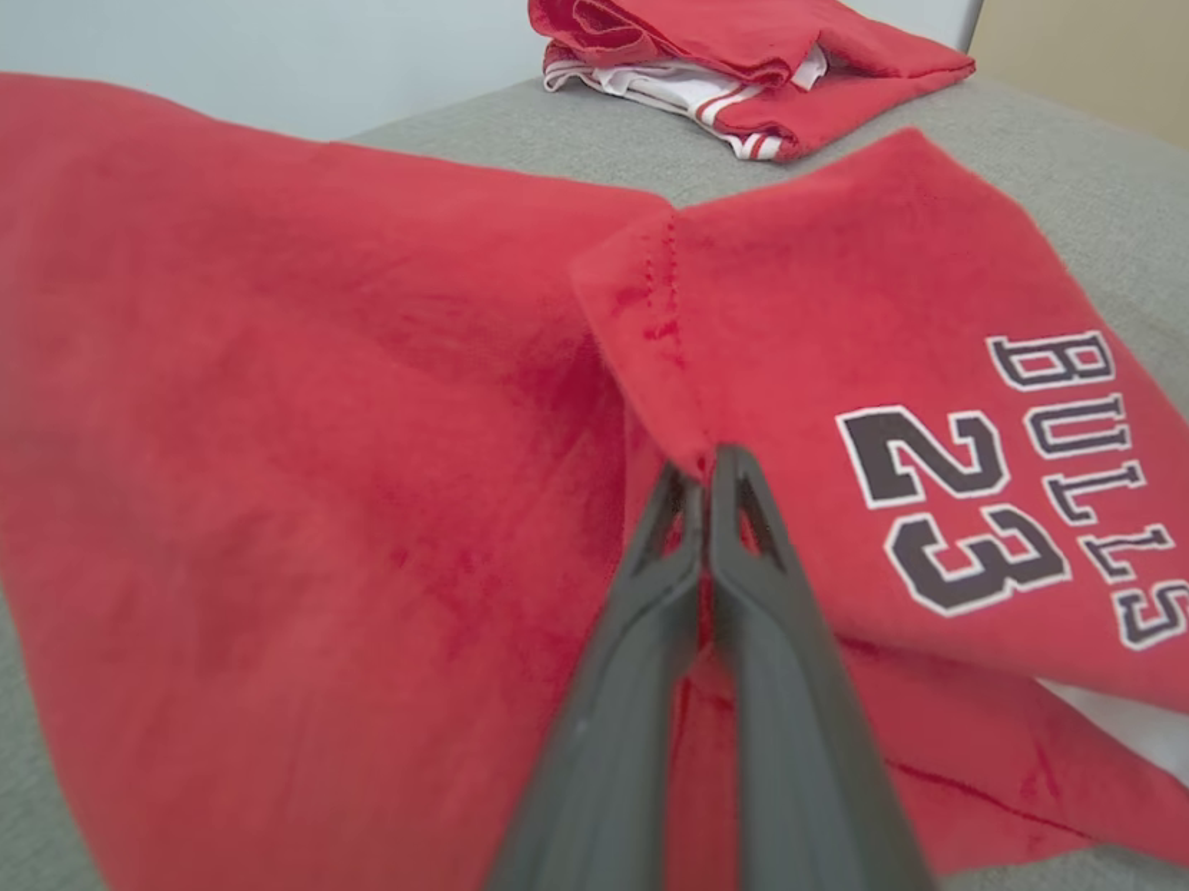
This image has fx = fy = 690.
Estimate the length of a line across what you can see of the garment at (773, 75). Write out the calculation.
Physical size: about 22.4 cm
Edges: (544, 56), (934, 90)
Size in pixels = sqrt((934 - 544)^2 + (90 - 56)^2) = 391 px
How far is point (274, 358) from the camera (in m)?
0.131
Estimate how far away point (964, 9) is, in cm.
113.3
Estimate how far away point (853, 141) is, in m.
0.334
